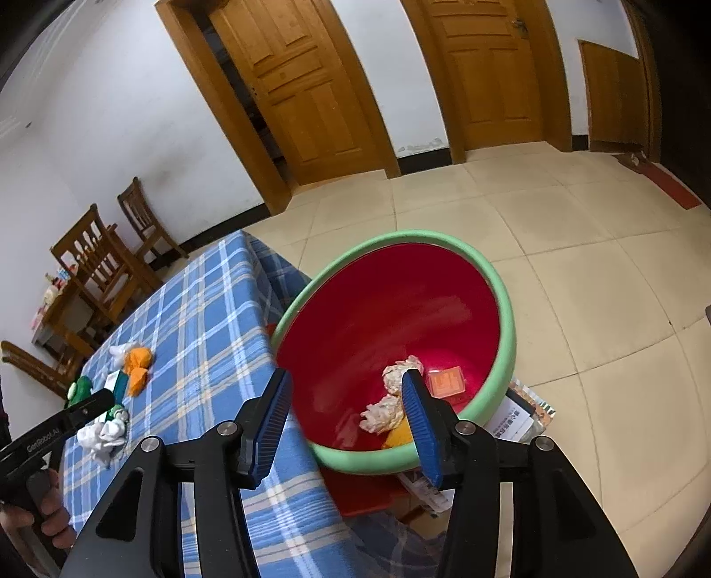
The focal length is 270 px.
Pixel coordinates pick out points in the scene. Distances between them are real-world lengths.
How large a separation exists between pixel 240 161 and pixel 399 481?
196.5cm

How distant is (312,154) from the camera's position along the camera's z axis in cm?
189.1

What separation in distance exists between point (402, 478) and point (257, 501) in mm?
281

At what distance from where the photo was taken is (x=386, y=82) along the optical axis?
117.7cm

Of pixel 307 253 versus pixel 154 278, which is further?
pixel 154 278

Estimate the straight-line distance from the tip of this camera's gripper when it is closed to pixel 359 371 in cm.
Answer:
30.6

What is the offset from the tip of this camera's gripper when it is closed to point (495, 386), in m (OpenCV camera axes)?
(0.097, 0.019, 0.032)

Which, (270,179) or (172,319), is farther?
(270,179)

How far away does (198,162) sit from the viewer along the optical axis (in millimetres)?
1589

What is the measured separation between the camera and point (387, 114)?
1.34m

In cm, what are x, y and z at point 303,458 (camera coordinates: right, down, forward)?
(-3.0, 9.9, 15.6)

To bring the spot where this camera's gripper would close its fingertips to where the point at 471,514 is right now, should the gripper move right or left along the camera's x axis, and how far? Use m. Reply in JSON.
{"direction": "right", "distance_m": 0.026}

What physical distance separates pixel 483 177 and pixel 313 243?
104.8 centimetres

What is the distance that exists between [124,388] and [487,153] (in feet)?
6.94

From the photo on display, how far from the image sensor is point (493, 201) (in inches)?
45.28

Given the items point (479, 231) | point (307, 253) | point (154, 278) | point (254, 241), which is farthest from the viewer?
point (154, 278)

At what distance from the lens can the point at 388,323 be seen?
39.8 centimetres

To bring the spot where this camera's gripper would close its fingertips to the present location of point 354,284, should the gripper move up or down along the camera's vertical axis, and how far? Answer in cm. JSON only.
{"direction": "up", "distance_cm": 6.2}

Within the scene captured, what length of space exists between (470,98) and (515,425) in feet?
6.34

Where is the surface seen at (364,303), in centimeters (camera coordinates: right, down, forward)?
(2.0, -0.1, 36.6)

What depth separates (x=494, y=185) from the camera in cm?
124.0

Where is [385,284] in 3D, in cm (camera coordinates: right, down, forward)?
(4.5, -2.5, 34.6)

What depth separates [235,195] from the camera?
182.3 cm

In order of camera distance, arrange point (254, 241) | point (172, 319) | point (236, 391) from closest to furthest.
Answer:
point (236, 391), point (172, 319), point (254, 241)

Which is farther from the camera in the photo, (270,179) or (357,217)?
(270,179)

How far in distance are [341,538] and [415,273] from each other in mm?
279

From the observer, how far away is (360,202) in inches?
62.05
